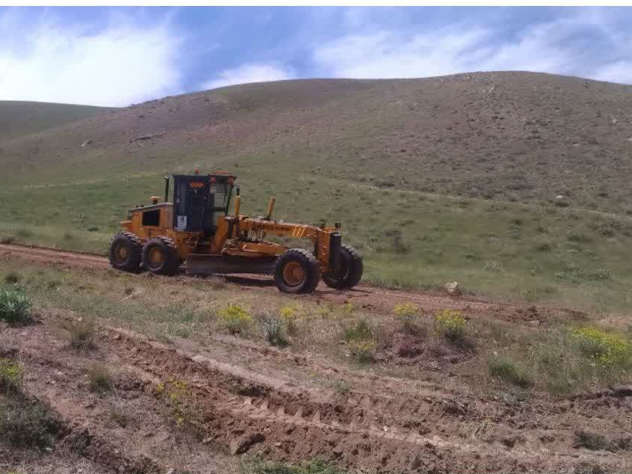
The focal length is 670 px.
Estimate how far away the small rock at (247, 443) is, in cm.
649.6
